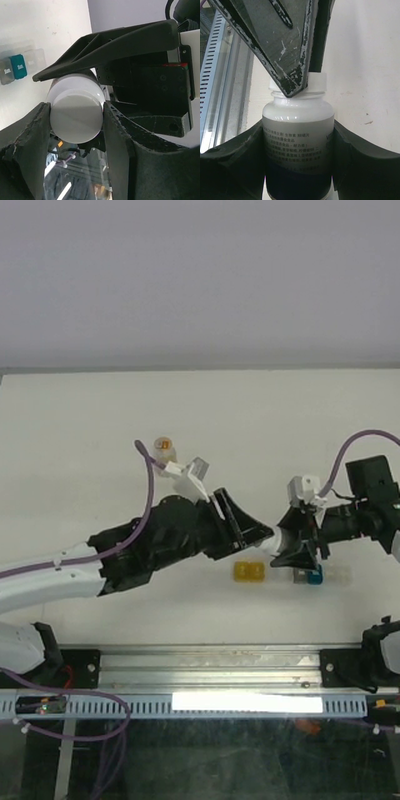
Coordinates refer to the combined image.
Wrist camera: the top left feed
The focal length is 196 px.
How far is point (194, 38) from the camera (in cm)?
15.3
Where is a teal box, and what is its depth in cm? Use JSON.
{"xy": [18, 66], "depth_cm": 32.6}
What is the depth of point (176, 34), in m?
0.143
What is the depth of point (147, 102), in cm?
19.0
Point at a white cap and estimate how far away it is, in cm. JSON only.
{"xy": [77, 113], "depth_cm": 13.8}
